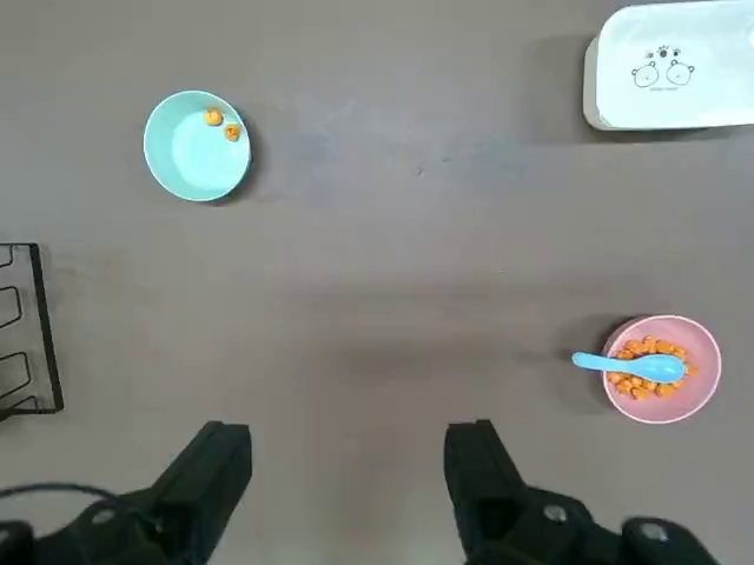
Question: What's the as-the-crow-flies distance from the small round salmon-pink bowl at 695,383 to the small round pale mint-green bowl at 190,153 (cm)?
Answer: Approx. 67.3 cm

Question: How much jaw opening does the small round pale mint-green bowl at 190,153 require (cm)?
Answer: Approx. 11.8 cm

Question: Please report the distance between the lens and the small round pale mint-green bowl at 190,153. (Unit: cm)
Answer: Approx. 54.5 cm

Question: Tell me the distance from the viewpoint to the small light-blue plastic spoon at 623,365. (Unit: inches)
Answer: Approx. 20.9 in

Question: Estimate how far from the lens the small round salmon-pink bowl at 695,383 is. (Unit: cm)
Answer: Approx. 55.1 cm

